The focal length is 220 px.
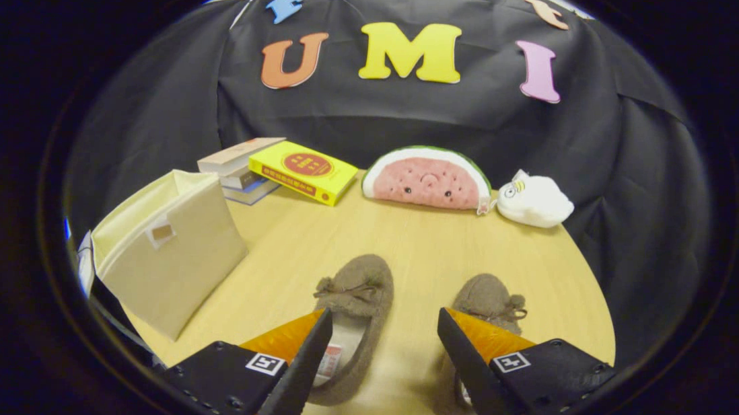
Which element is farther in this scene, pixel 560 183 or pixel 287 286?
pixel 560 183

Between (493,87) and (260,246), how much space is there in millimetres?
829

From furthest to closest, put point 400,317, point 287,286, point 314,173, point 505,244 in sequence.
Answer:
point 314,173
point 505,244
point 287,286
point 400,317

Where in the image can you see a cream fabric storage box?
(170,249)

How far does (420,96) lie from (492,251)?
59.7 centimetres

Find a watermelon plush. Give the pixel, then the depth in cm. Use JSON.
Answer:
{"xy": [427, 179], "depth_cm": 45.7}

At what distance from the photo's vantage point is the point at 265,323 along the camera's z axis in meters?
0.21

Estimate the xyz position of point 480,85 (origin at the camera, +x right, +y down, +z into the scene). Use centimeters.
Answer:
(35.2, -47.9, 53.9)

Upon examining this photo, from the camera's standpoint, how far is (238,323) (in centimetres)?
20.0

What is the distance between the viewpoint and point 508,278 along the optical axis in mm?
283

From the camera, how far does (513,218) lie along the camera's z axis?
0.43 meters

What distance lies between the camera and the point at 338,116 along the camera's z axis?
73.5 centimetres

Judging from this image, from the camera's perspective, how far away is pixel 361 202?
523 mm

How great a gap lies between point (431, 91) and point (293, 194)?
22.47 inches

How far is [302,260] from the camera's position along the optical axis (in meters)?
0.33

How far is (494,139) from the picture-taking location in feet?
2.05

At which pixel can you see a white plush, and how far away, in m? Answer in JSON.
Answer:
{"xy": [533, 201], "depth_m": 0.380}

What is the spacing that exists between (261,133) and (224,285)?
0.84m

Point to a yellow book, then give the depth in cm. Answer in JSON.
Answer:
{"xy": [304, 169], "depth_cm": 51.8}

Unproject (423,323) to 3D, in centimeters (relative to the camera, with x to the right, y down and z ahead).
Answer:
(6.2, 16.3, 22.4)

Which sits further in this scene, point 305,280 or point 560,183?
point 560,183
